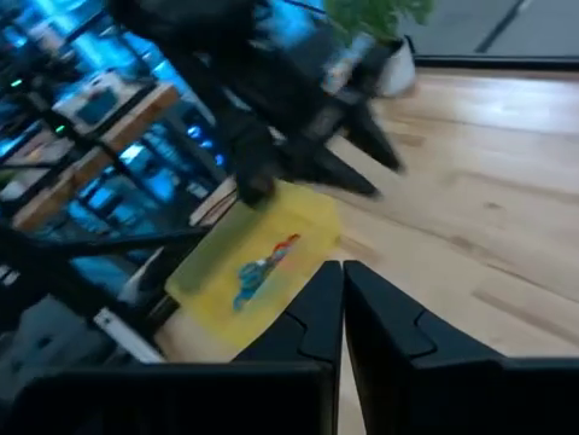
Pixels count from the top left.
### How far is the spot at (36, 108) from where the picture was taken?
I'd say 181.7 cm.

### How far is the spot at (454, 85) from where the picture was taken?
I'd say 70.1 cm.

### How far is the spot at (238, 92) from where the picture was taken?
I'd say 34.9 cm.

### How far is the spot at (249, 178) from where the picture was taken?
I'd say 31.2 cm.

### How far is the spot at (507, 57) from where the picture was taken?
I'd say 65.8 cm.

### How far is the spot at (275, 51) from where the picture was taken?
I'd say 33.6 cm.

